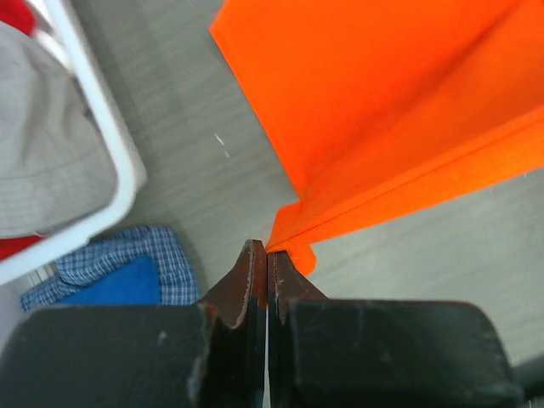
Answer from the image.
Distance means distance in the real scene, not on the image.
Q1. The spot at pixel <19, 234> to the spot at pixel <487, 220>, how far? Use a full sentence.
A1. The straight-line distance between the spot at pixel <19, 234> and the spot at pixel <487, 220> is 17.1 inches.

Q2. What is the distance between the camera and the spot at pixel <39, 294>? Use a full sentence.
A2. The spot at pixel <39, 294> appears at a camera distance of 14.2 inches.

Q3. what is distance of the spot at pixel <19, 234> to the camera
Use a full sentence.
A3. The range from the camera to the spot at pixel <19, 234> is 11.3 inches.

